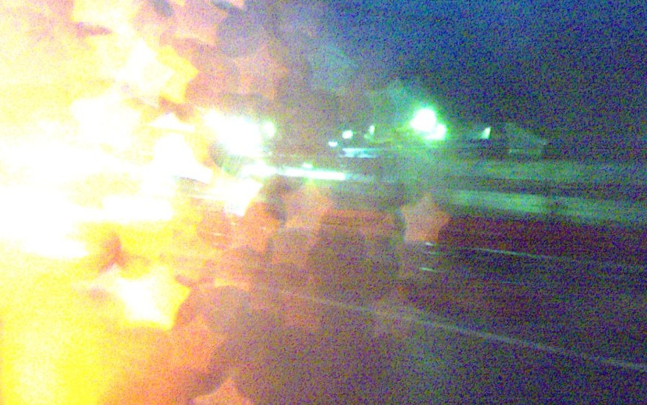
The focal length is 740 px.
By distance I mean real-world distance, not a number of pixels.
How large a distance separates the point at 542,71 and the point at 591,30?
3584 mm

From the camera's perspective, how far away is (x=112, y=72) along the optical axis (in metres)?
64.9

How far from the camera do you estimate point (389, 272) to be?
22.8m

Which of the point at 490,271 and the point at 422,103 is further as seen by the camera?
the point at 422,103

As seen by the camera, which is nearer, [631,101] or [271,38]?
[271,38]

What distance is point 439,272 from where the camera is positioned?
2229 cm

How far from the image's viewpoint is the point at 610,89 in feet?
85.5

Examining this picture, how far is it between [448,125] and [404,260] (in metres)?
27.7

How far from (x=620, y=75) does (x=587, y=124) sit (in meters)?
2.26

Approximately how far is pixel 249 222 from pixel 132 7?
7.33 m

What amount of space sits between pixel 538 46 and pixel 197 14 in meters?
26.1

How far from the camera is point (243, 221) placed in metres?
10.8

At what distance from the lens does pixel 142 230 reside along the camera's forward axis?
833cm

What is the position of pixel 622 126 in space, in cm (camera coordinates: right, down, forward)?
(1162, -282, 2725)

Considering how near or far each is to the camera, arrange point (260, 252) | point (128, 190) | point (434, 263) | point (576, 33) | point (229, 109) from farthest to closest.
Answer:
point (229, 109) → point (576, 33) → point (434, 263) → point (260, 252) → point (128, 190)

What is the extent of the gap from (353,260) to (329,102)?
678 inches

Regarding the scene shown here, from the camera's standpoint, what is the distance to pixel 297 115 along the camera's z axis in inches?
1584

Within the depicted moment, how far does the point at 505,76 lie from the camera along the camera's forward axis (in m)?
29.2

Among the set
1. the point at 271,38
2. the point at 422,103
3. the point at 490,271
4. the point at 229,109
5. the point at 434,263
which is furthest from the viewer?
the point at 422,103

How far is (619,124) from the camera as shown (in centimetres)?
2618

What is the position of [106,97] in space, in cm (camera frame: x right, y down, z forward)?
(-1745, -846, 6394)

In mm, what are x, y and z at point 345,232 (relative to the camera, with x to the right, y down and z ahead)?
(281, 351, 9022)

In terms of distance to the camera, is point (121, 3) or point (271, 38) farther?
point (271, 38)
